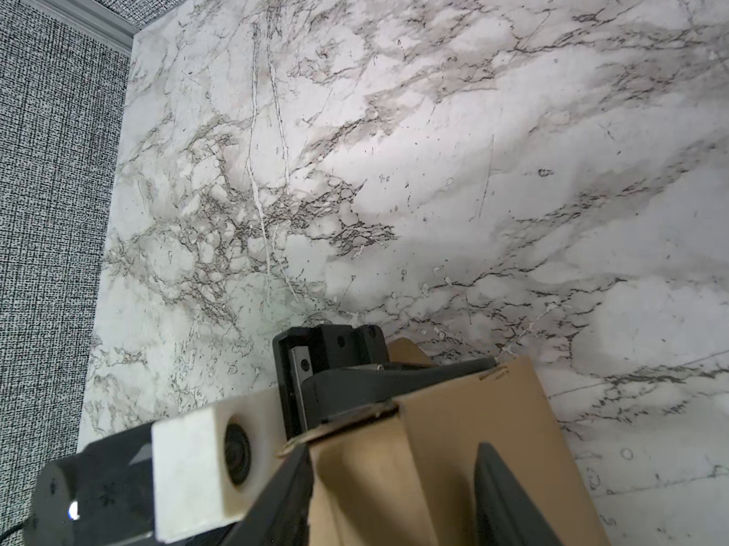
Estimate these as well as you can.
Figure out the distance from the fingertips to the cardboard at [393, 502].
0.010 meters
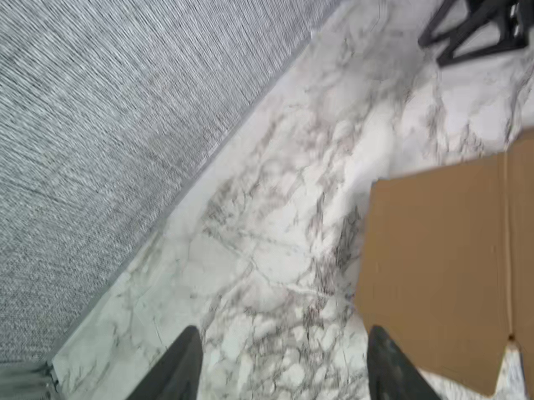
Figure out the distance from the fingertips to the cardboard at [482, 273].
0.206 meters
